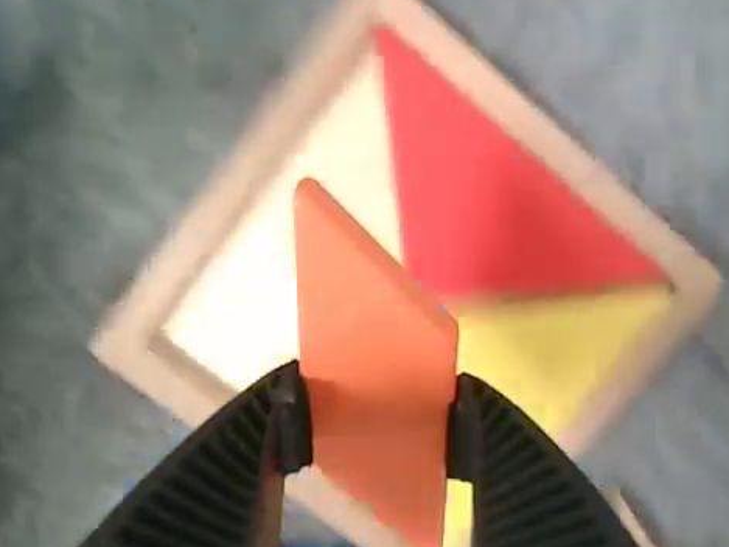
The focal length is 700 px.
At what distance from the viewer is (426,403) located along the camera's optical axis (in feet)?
0.402

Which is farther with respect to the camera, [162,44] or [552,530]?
[162,44]

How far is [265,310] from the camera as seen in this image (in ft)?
0.637

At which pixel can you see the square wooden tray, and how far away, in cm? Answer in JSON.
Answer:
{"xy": [233, 190], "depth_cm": 18.1}

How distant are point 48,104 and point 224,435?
0.122m

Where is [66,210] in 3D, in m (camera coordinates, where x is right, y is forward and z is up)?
(-0.079, 0.193, 0.017)

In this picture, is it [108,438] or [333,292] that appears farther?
[108,438]

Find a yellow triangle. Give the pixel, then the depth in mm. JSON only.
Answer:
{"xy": [568, 350], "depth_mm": 190}

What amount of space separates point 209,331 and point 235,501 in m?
0.106

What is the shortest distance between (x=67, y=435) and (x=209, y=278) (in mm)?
62

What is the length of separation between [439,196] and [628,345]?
6.6 cm

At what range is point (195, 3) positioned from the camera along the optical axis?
182 mm

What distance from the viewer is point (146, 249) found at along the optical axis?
0.637 ft

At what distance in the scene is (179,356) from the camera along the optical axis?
0.195 meters

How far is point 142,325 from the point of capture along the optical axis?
19.0 centimetres

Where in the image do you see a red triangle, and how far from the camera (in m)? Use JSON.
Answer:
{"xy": [498, 204], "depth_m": 0.178}

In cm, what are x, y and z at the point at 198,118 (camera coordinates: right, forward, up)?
(-4.3, 18.7, 4.0)

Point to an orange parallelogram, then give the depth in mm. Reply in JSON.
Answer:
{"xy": [373, 350], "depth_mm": 120}

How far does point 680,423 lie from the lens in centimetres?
19.8

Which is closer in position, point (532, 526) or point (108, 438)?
point (532, 526)

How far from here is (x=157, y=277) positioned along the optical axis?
18.7 centimetres
